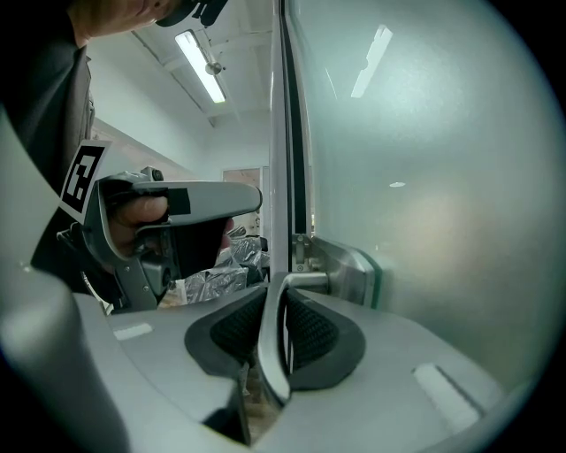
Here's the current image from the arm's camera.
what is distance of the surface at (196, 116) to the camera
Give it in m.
2.50
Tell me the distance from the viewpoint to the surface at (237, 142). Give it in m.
3.39
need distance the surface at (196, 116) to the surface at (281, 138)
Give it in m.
4.04
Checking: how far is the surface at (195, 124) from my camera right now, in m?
2.55
